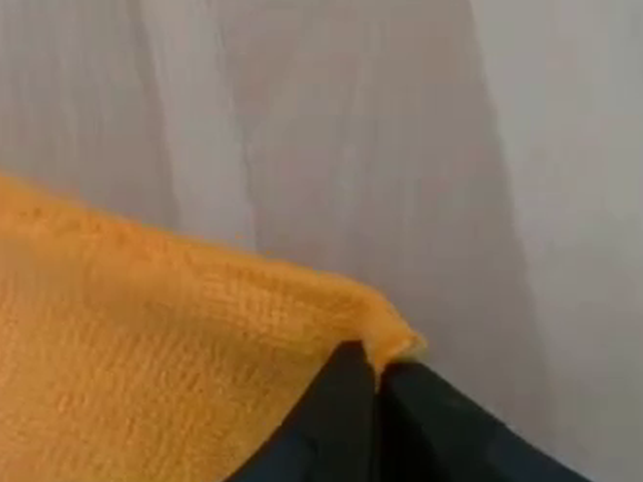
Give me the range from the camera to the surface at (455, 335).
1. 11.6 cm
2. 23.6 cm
1.
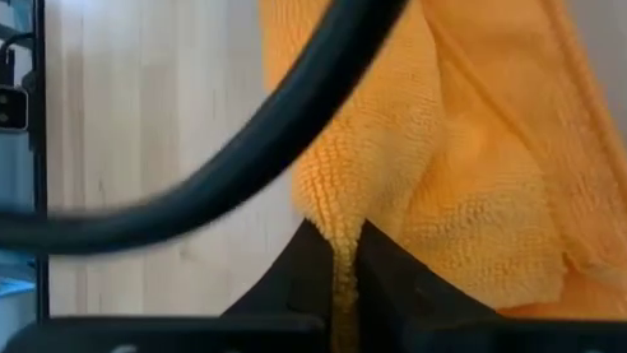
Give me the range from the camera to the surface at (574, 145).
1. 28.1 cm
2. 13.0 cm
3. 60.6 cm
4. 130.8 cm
2.
